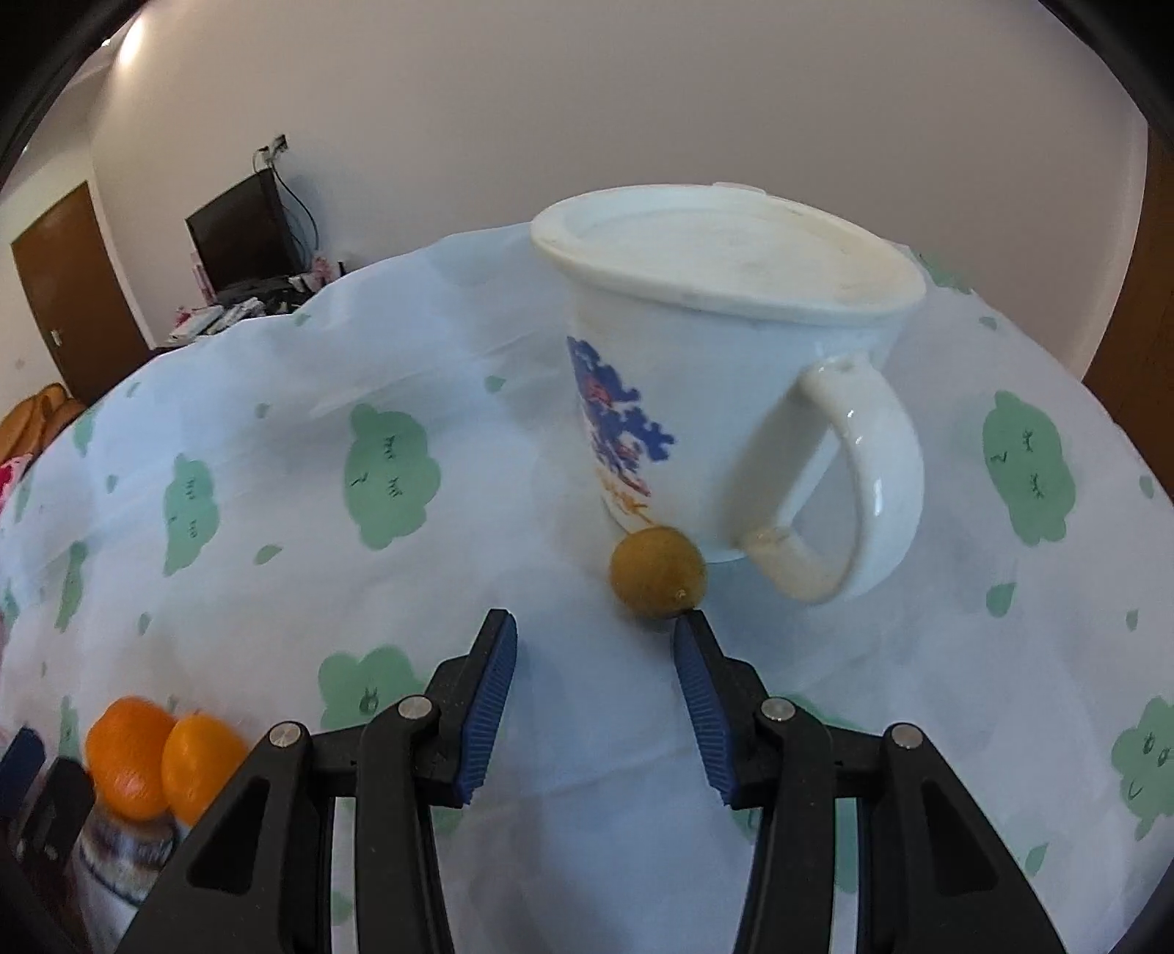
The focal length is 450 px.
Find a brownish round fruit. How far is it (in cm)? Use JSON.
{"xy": [658, 571], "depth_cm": 11.7}
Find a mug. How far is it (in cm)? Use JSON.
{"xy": [735, 319], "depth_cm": 6.8}
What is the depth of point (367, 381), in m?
0.176
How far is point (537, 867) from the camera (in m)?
0.085
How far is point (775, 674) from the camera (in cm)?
11.5
